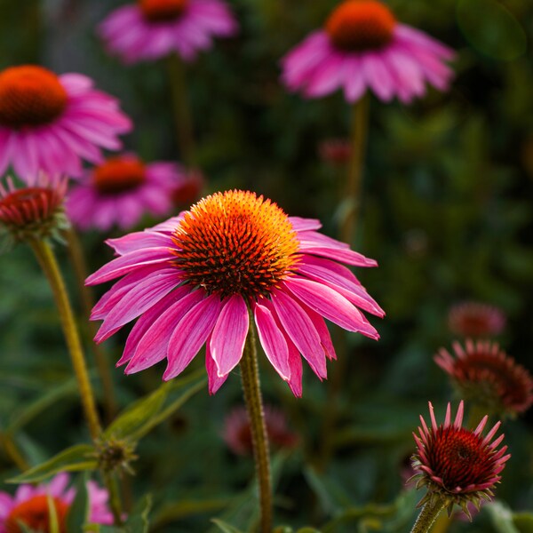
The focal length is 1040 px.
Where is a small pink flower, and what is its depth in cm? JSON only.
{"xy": [233, 289], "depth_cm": 29.4}
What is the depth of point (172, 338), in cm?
27.6
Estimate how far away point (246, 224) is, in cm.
30.1
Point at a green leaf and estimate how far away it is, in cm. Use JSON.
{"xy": [155, 408], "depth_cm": 32.6}
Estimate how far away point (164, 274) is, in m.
0.29
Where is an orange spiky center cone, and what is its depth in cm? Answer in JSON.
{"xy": [235, 244], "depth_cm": 29.7}
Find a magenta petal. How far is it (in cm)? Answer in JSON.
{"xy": [330, 306], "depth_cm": 28.3}
